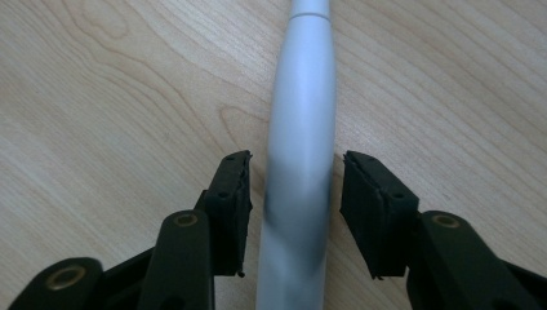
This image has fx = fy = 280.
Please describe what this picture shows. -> Two black gripper fingers are on either side of a smooth, white, tapered object that looks like a handle, above a pale wood-grain surface.
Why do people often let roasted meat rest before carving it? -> Resting helps the meat keep more of its juices when it is cut.
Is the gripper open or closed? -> The gripper is open, with its two fingers apart.
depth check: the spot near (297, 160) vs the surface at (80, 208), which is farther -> My answer is the surface at (80, 208).
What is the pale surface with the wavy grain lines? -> It is a light wood or wood-look surface.
